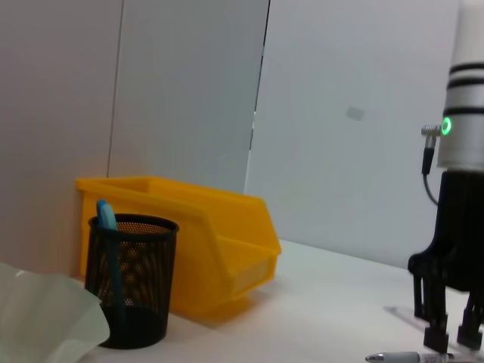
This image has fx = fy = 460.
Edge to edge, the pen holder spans 7.9 centimetres.
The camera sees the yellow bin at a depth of 46.5 centimetres.
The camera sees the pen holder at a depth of 41.0 centimetres.
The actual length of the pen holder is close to 13.0 centimetres.
